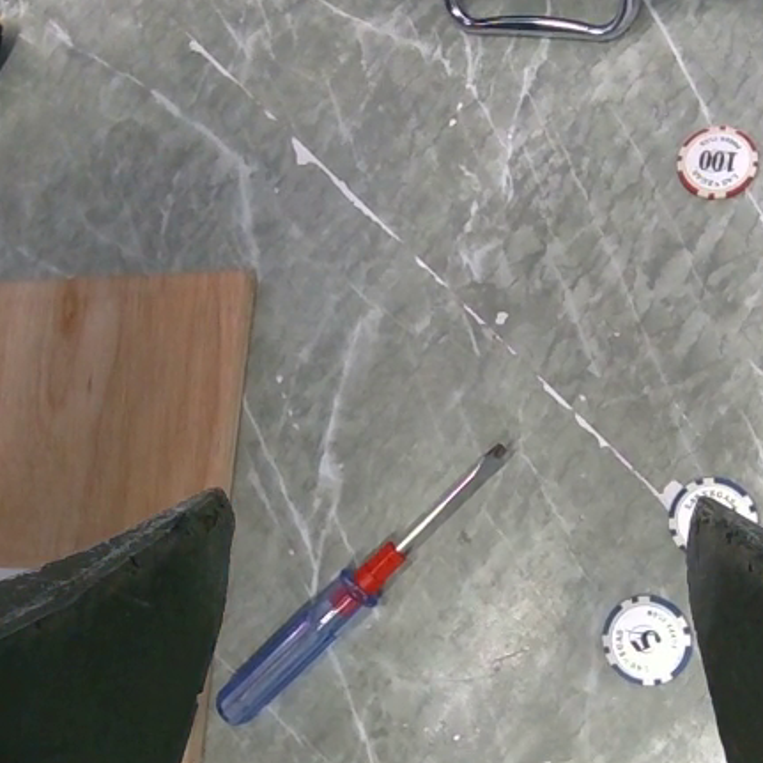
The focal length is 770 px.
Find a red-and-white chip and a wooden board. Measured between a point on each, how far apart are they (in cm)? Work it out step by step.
Red-and-white chip: pixel (719, 153), depth ≈ 39.0 cm
Wooden board: pixel (77, 374), depth ≈ 44.0 cm
Gap in the image plane ≈ 37.3 cm
Depth gap = 44.0 - 39.0 = 5.0 cm
Straight-line distance = sqrt(gap in the image plane^2 + depth gap^2) = sqrt(37.3^2 + 5.0^2) = 37.6 cm
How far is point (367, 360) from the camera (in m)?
0.415
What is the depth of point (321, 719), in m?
0.381
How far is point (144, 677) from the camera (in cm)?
11.0
